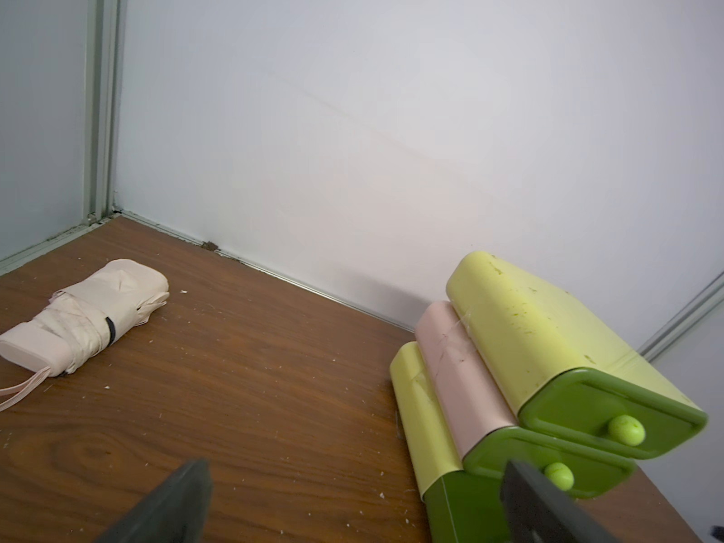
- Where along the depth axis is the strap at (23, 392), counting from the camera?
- It's about 0.241 m away.
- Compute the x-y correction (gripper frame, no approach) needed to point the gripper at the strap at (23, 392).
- Move 0.258 m left and 0.085 m down.
